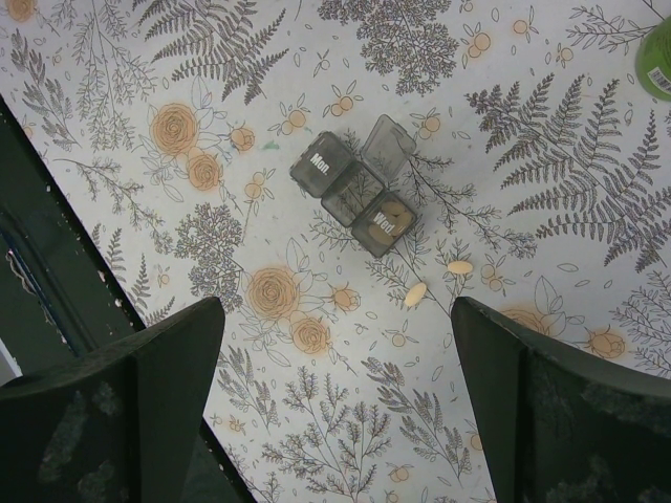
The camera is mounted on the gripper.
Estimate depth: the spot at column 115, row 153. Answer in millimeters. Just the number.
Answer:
326
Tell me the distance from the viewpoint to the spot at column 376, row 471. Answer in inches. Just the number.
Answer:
11.8
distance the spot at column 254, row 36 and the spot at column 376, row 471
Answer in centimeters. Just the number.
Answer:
33.1
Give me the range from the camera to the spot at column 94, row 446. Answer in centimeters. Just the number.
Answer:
7.4
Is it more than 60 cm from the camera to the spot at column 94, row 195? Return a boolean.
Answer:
False
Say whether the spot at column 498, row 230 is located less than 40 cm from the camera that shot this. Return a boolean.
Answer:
True
